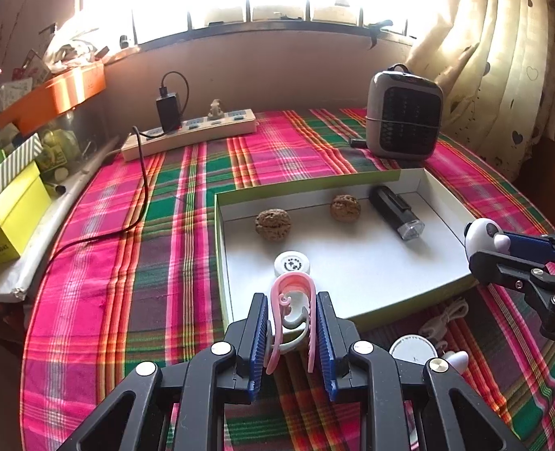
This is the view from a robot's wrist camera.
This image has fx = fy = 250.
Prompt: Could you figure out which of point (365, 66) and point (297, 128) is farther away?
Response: Point (365, 66)

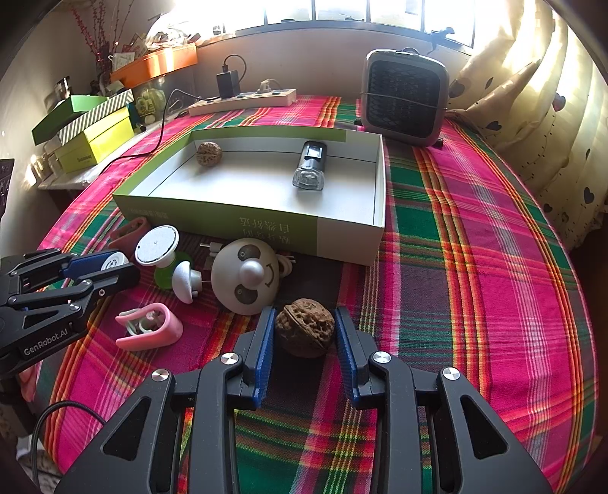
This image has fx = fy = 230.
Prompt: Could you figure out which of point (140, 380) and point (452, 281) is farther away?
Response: Point (452, 281)

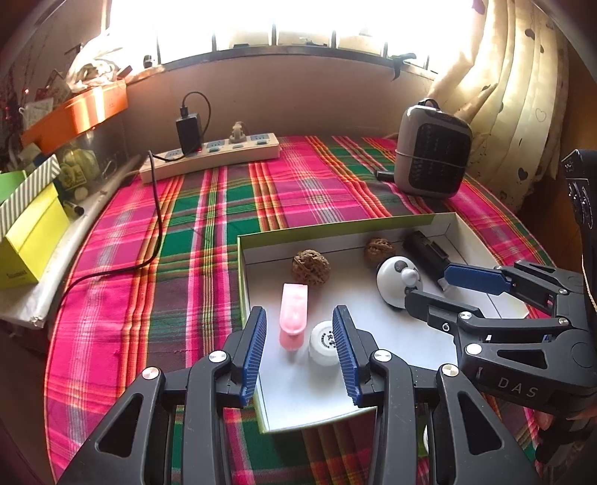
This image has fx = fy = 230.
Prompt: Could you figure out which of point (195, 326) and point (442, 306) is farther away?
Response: Point (195, 326)

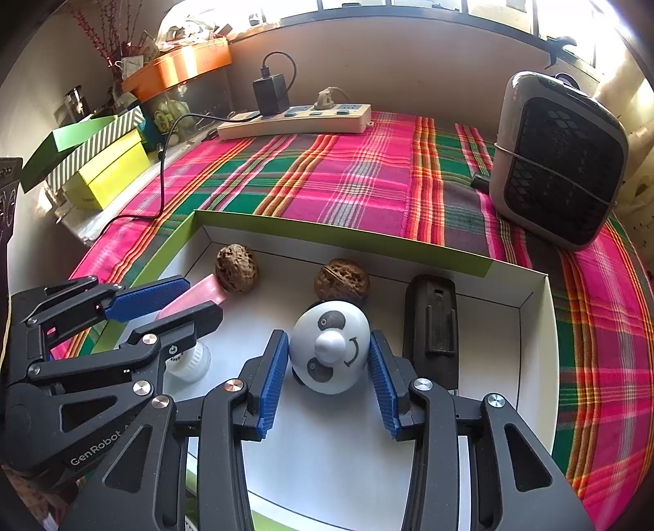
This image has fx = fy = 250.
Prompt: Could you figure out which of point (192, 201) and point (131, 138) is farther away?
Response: Point (131, 138)

